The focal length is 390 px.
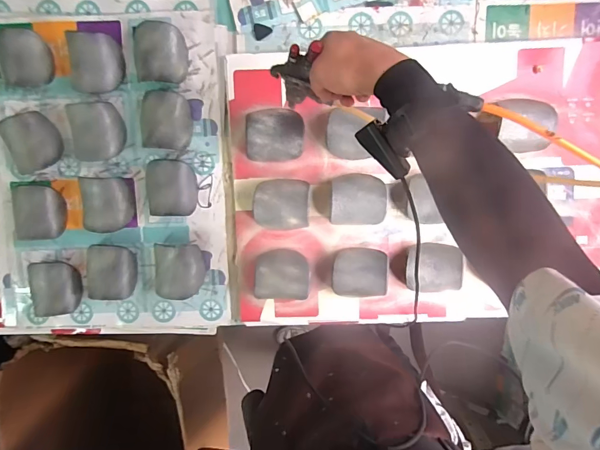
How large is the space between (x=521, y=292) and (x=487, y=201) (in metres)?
0.119

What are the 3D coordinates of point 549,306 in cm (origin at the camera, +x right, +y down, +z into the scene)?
(15.8, 5.1, 24.5)

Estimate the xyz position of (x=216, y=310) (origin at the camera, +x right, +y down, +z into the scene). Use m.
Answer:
(-0.148, 0.151, 0.704)

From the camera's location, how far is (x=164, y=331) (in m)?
0.707

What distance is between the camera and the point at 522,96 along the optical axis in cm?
62.9

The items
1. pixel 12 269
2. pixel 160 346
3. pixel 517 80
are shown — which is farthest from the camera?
pixel 160 346

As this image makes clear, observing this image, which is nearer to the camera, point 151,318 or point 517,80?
point 517,80

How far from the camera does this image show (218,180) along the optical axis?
66.9 centimetres

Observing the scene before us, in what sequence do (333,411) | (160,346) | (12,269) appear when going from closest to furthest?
1. (333,411)
2. (12,269)
3. (160,346)

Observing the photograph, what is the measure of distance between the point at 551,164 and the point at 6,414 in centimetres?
132.3

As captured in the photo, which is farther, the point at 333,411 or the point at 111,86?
the point at 111,86

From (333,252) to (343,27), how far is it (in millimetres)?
380

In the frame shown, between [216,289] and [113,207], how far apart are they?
22.4 cm

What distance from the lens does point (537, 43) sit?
0.629 m

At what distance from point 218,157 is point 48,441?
3.296ft

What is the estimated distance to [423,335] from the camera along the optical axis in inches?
31.34

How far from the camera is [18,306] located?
28.24 inches

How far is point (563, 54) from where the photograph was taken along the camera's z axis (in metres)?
0.631

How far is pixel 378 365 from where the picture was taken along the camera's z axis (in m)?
0.585

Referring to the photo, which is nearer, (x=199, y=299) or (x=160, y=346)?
(x=199, y=299)

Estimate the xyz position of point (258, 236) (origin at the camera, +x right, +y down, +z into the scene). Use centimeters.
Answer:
(-7.2, 2.0, 68.8)

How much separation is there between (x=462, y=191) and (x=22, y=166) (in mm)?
689

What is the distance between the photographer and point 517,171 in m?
0.352
